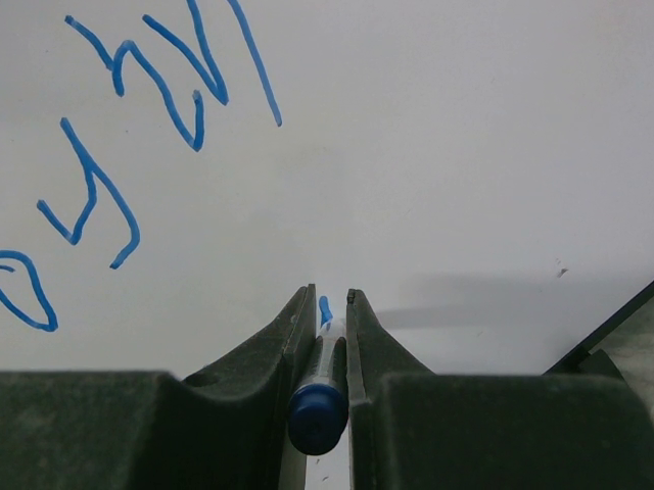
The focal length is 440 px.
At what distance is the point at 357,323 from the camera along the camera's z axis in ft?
0.362

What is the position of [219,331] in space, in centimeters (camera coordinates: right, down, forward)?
(-4.7, 3.8, 19.8)

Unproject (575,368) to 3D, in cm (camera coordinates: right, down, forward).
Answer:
(12.0, 5.9, 20.7)

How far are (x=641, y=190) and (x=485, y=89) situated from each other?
0.087 meters

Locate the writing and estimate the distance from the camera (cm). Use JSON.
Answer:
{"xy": [92, 195], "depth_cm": 18.7}

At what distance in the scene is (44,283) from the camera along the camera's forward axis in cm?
19.2

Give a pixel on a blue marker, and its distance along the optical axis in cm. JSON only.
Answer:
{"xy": [320, 392], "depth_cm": 8.1}

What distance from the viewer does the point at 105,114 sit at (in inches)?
7.15

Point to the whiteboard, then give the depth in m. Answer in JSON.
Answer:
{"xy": [479, 154], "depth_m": 0.188}

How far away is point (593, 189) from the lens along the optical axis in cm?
19.2

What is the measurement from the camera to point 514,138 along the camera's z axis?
7.37 inches

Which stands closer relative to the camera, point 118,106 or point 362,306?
point 362,306

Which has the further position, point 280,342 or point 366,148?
point 366,148

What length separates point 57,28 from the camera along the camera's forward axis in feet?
0.577

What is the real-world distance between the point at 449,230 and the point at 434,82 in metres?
0.063

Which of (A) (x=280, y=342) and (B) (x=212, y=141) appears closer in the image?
(A) (x=280, y=342)

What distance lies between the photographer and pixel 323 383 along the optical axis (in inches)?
3.25

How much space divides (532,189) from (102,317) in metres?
0.196

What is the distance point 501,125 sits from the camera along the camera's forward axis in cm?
18.6

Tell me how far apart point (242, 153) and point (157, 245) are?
0.174 ft
